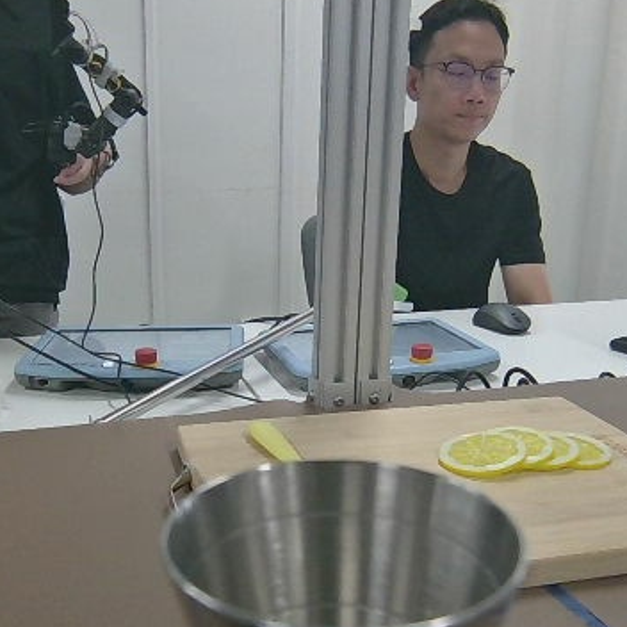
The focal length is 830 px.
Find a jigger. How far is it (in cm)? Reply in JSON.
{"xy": [348, 588], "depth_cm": 13.3}
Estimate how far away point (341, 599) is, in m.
0.133
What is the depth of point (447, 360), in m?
1.118
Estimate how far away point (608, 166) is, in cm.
252.3
